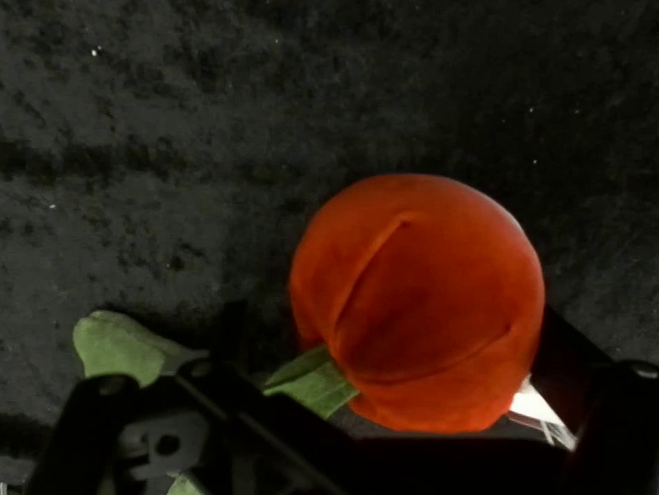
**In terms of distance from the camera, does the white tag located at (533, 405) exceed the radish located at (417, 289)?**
Yep.

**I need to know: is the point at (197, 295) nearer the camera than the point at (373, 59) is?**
Nope.

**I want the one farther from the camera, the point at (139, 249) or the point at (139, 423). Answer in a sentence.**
Seen from the camera, of the point at (139, 249) and the point at (139, 423) the further one is the point at (139, 249).

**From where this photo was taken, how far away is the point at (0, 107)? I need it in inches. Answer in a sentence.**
In this image, the depth of the point at (0, 107) is roughly 6.6 in.

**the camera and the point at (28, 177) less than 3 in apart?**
Nope.

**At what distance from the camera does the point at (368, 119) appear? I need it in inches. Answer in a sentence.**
The point at (368, 119) has a depth from the camera of 6.9 in.

